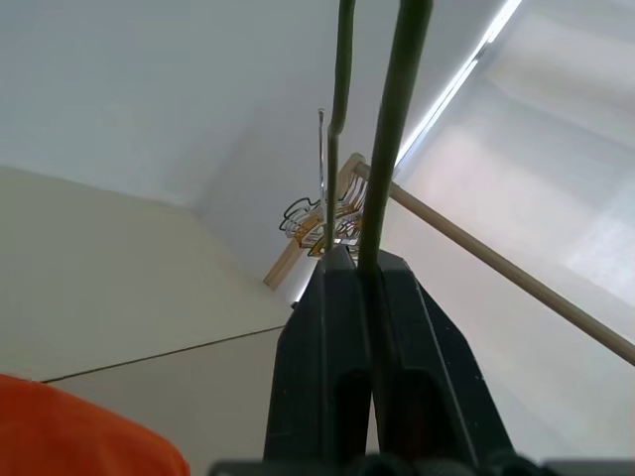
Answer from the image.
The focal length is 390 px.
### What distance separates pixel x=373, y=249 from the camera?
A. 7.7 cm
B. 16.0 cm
A. 7.7 cm

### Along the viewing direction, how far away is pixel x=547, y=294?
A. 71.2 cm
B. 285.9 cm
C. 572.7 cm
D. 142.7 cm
A. 71.2 cm

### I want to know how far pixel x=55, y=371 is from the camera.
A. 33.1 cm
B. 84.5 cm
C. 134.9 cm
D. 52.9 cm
A. 33.1 cm

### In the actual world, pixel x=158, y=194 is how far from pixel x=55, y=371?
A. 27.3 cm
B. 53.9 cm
B. 53.9 cm

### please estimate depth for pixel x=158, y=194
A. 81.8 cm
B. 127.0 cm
A. 81.8 cm

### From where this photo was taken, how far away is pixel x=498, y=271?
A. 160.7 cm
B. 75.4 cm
B. 75.4 cm

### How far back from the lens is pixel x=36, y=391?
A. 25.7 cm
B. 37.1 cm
A. 25.7 cm

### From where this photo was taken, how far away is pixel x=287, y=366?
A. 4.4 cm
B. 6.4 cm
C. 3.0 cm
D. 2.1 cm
B. 6.4 cm

